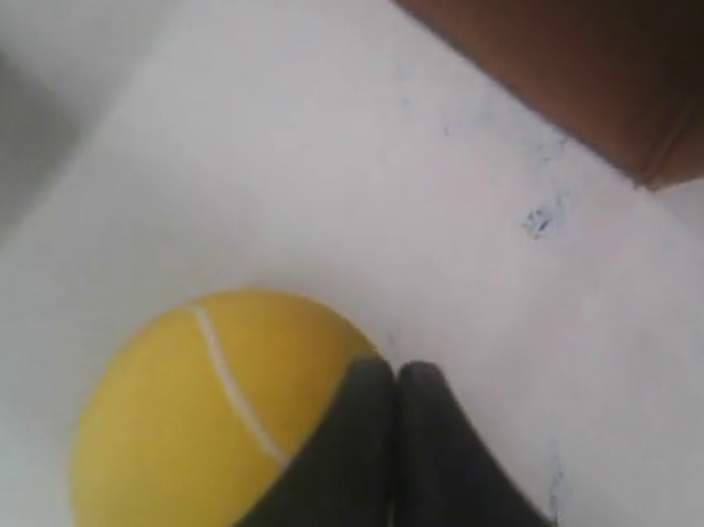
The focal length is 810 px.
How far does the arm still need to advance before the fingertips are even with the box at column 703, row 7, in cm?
Something like 10.7 cm.
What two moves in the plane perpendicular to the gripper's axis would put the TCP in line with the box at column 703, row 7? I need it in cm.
The sideways and vertical offset from the gripper's axis to the box at column 703, row 7 is 7.9 cm right and 4.8 cm up.
